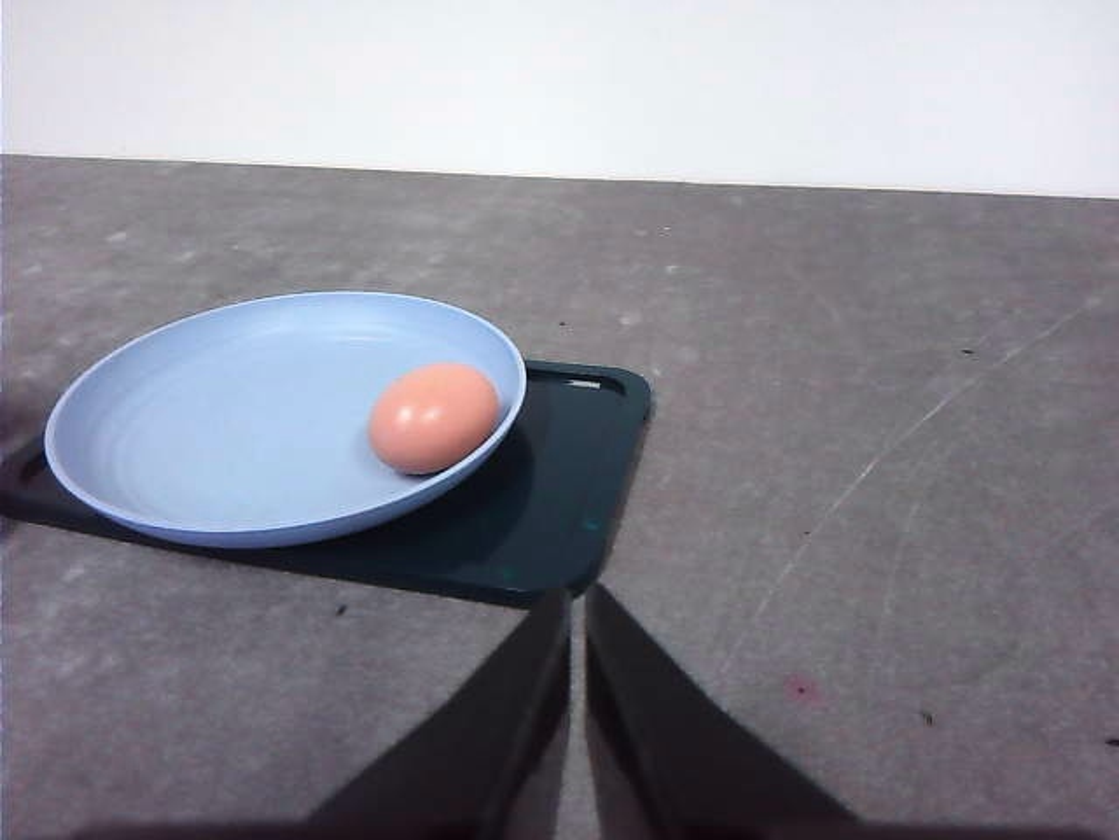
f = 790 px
From where this photo was taken, how far away is the egg at column 434, row 419?
[A] 21.3 cm
[B] 45.7 cm
[C] 31.2 cm

[C]

gripper aperture needed for the egg at column 434, row 419?
[A] 10.6 cm
[B] 5.6 cm

[B]

Measure the straight-line distance from the plate at column 212, row 429 to the tray at column 544, row 508.
[A] 47.2 cm
[B] 23.0 cm
[C] 16.1 cm
[D] 33.0 cm

[C]

Need depth of the plate at column 212, row 429 from the camera.
[A] 22.6 cm
[B] 36.1 cm
[C] 8.9 cm
[D] 14.2 cm

[B]

What is the distance between the camera and the tray at column 544, row 508?
[A] 32.0 cm
[B] 60.2 cm

[A]

